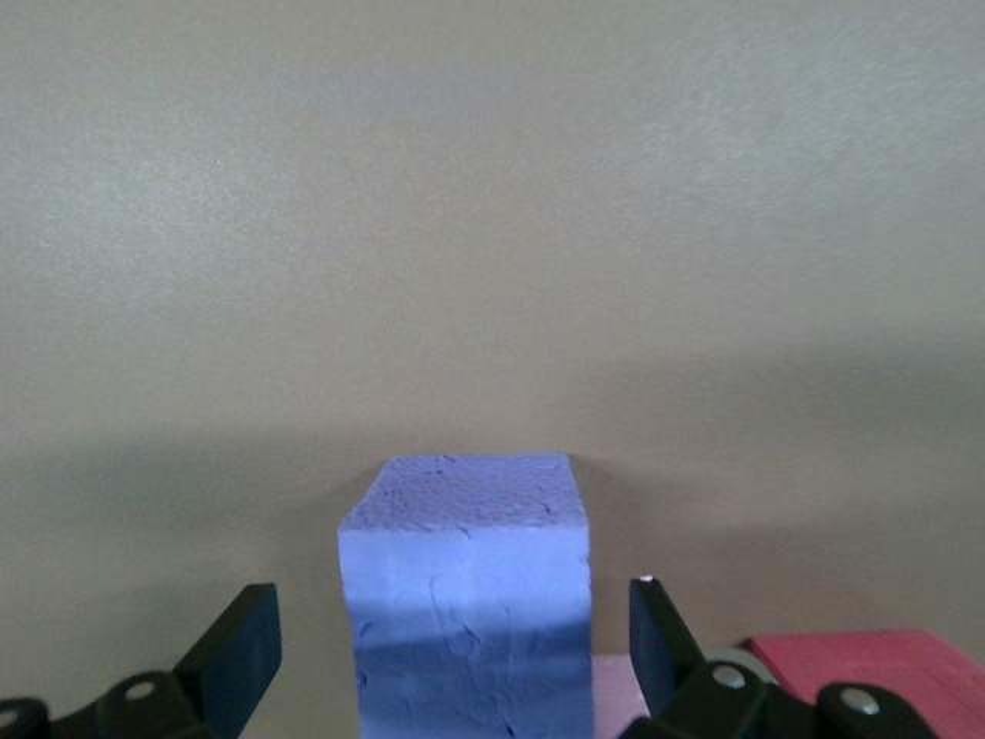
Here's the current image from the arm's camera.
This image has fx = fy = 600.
> Q: how far are the fingertips from the pink block at (911, 662)?
[A] 1 in
[B] 11 in
[C] 3 in
[D] 6 in
D
> Q: how far are the fingertips from the purple block at (464, 550)?
[A] 2 in
[B] 1 in
B
